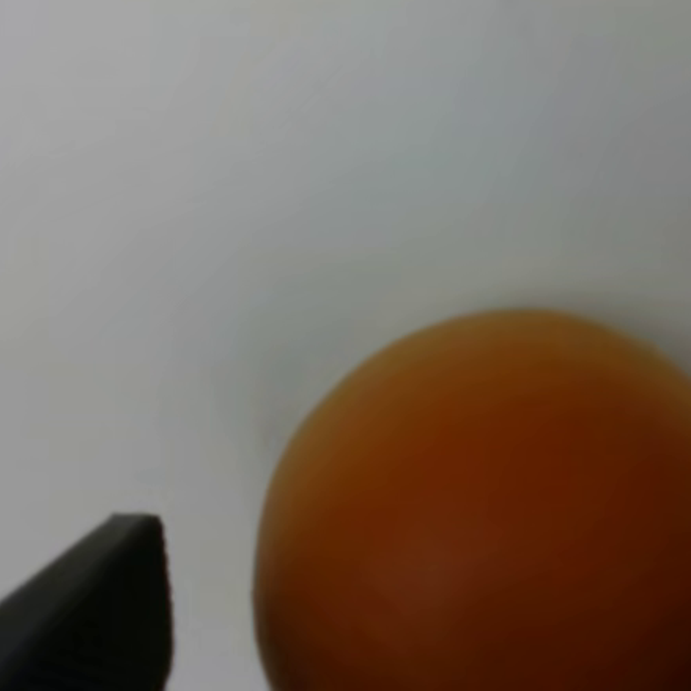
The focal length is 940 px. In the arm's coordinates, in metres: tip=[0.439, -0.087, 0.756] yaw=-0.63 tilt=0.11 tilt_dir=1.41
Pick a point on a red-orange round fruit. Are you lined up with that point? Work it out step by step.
Red-orange round fruit: pixel (521, 504)
Where the gripper would land: (485, 563)
Offset right in the image ≈ 0.004 m
Offset up in the image ≈ 0.017 m
Image right, in the arm's axes = (cos(yaw), sin(yaw)) = (cos(-0.63), sin(-0.63)) = (0.808, -0.589)
Image up, in the arm's axes = (-sin(yaw), cos(yaw)) = (0.589, 0.808)
Move = offset right · image right + offset up · image up = 0.004 · (0.808, -0.589) + 0.017 · (0.589, 0.808) = (0.013, 0.011) m
Goal = tip + move = (0.439, -0.087) + (0.013, 0.011) = (0.452, -0.076) m
Distance to move = √(0.013² + 0.011²) = 0.017 m
Lined up (within 0.02 m)? 0.017 < 0.02, so yes
